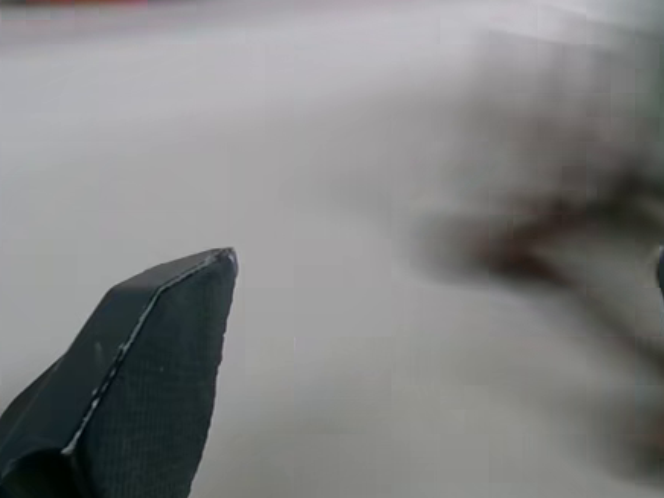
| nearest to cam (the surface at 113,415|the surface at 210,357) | the surface at 113,415 |
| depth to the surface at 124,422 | 6.7 cm |
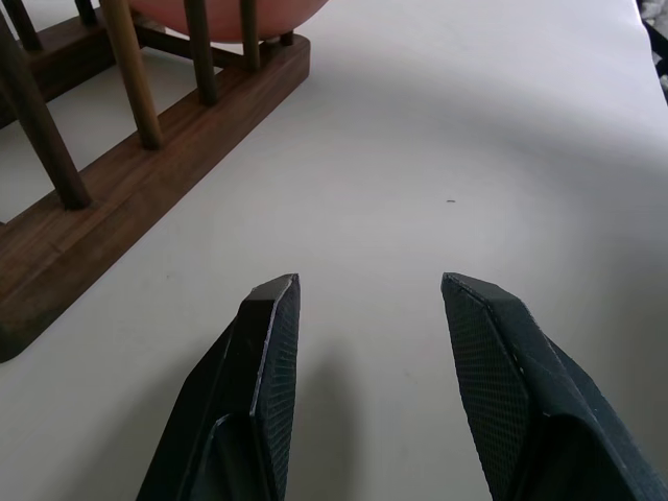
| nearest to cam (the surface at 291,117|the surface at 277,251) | the surface at 277,251 |
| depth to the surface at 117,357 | 12.6 cm |
